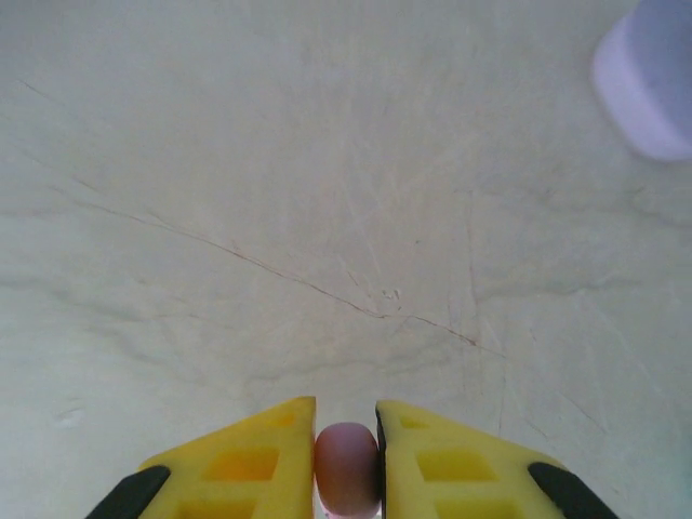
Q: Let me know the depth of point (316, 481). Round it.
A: 3 in.
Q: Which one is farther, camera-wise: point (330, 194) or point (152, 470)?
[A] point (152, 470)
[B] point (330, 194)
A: B
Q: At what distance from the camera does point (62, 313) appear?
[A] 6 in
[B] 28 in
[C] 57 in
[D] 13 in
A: A
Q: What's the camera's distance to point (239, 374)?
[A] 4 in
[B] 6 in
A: B
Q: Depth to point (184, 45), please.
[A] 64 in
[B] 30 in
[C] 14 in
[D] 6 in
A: D
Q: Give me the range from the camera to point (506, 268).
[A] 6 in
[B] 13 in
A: A
